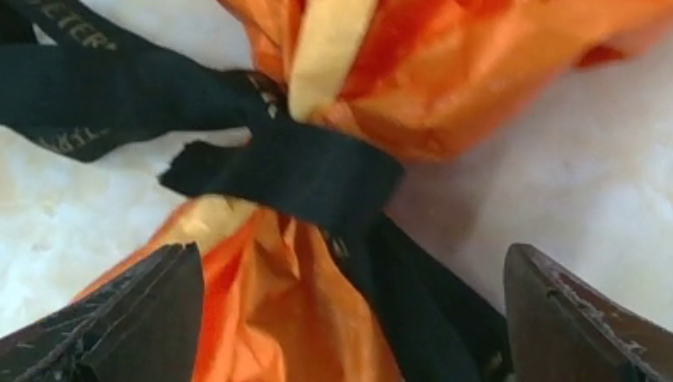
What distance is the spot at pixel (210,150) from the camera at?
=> about 0.247m
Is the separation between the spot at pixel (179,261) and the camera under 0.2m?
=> yes
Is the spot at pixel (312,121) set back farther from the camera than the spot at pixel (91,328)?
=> yes
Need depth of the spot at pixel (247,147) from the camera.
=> about 0.213m
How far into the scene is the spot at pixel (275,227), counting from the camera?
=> about 0.215m
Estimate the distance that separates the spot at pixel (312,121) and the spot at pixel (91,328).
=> about 0.132m
